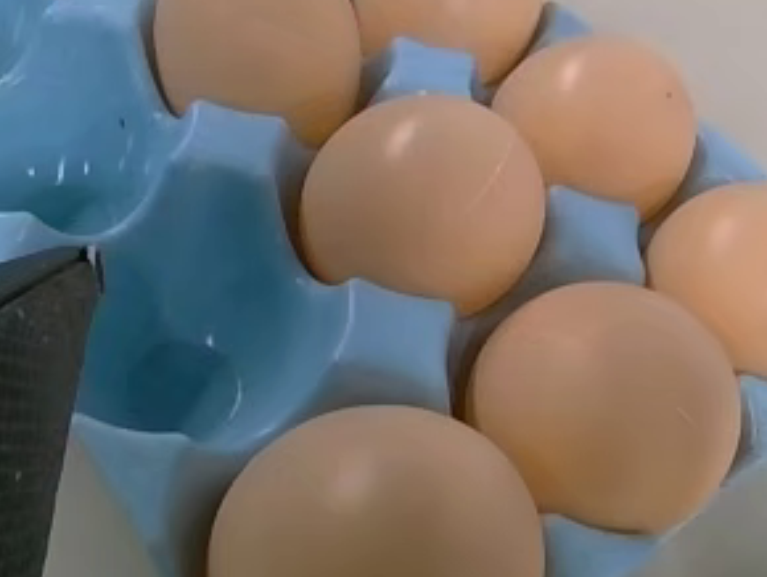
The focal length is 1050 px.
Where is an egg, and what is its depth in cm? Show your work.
Position in the image: (379, 559)
Opposite edges: (207, 566), (543, 566)
Span in pixels = 543 - 207 = 336 px
Actual span ~ 4.4 cm
Distance = focal length * actual span / span in pixels = 1050 * 4.4 / 336 = 13.8 cm
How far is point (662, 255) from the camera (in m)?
0.194
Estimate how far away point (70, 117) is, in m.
0.202
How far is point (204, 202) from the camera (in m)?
0.181
